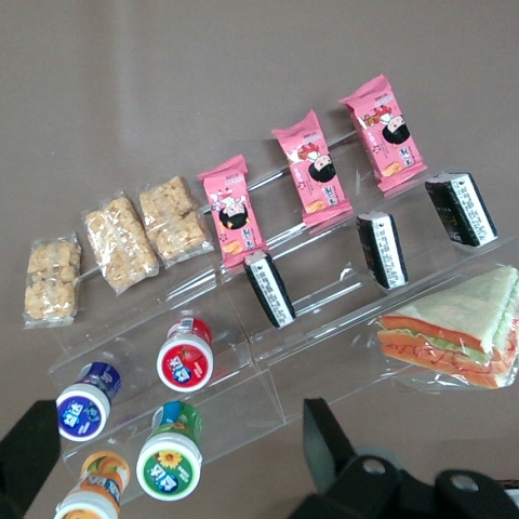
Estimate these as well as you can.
How much further along its pointing direction must the tool tip go to reach the level of the green gum located at (172, 462)? (in cm) Just the number.
=> 18.1
Determine whether the green gum located at (172, 462) is positioned to the right of the gripper in the frame. Answer yes or no.
=> No
In the robot's wrist image, does the tool tip move up or down to aim at the green gum located at (172, 462)?
=> down
